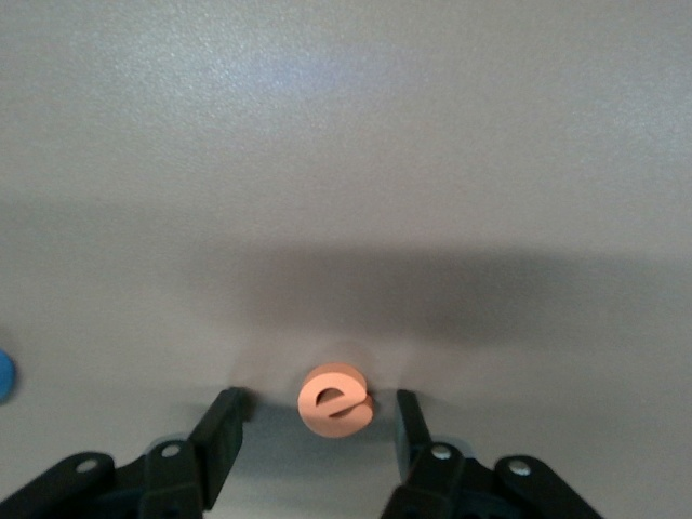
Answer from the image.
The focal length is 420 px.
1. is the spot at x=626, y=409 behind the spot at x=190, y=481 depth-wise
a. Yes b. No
a
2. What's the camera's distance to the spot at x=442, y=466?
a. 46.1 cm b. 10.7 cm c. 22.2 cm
b
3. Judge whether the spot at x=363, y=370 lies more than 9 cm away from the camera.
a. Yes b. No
a
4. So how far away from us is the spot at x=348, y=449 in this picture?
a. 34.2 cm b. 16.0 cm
b
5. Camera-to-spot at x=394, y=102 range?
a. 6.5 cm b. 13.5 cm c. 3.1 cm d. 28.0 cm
b
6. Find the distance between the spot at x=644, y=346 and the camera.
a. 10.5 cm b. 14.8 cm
b
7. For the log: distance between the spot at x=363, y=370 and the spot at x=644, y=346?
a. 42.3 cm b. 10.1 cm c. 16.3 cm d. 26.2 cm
b
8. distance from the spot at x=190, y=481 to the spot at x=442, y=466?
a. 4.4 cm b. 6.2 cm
b
